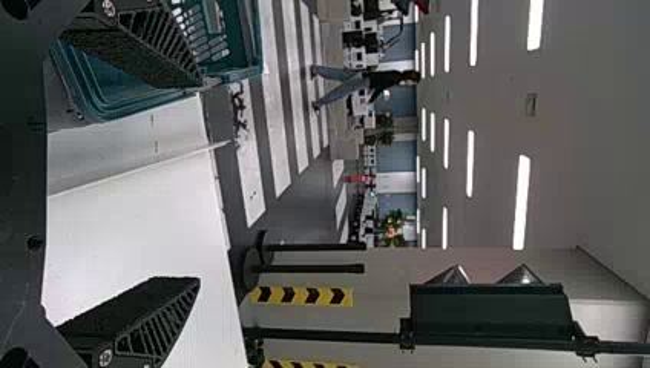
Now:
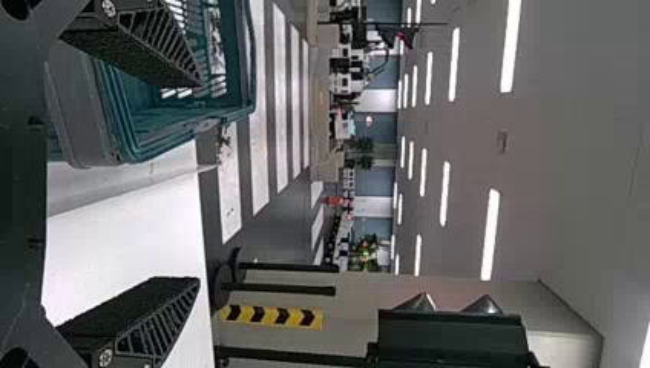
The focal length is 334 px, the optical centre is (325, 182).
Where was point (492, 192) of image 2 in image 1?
[522, 158]
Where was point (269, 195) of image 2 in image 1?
[290, 177]
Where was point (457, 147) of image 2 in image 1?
[482, 115]
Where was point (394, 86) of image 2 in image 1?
[411, 56]
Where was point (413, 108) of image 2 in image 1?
[431, 77]
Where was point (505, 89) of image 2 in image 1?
[532, 46]
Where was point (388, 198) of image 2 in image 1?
[411, 173]
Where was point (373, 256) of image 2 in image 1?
[399, 232]
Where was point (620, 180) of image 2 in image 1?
out of view
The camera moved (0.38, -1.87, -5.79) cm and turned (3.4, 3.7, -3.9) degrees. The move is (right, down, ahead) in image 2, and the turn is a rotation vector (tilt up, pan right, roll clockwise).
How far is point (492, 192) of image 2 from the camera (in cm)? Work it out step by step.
In image 1: (522, 158)
Lens distortion: small
Without the rotation = (522, 158) rotated by (-3.4, -3.7, 3.9) degrees = (494, 191)
Parallax in x = 494 - 492 = 2 px, too small to triangulate
Estimated depth ≈ 403.7 cm
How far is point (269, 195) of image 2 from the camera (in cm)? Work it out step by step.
In image 1: (290, 177)
Lens distortion: small
Without the rotation = (290, 177) rotated by (-3.4, -3.7, 3.9) degrees = (268, 194)
Parallax in x = 268 - 269 = -1 px, too small to triangulate
Estimated depth ≈ 383.1 cm
